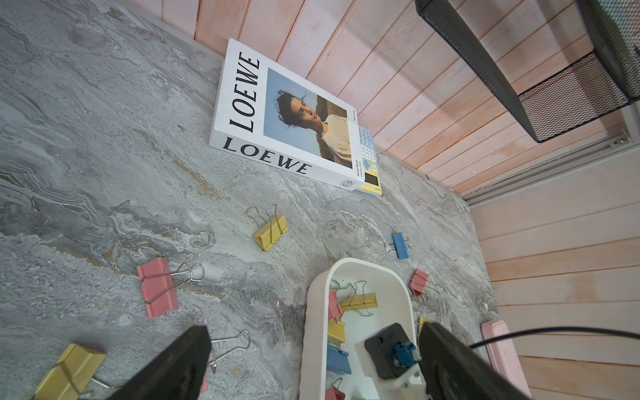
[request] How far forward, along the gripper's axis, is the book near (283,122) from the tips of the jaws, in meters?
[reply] ~0.31 m
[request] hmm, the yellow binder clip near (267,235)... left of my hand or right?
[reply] left
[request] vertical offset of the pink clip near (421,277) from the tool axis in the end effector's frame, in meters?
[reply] down: 0.24 m
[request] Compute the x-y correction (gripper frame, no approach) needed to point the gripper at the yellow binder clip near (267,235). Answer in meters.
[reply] left: 0.06 m, down: 0.08 m
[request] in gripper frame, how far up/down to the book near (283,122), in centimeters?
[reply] up: 4 cm
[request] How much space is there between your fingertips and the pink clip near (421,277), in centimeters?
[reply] ~43 cm
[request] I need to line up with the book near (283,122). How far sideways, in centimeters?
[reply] left: 5 cm
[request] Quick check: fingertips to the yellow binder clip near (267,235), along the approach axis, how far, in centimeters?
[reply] ~19 cm
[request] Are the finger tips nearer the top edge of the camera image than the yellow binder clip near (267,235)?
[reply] no
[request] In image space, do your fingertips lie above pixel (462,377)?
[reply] yes
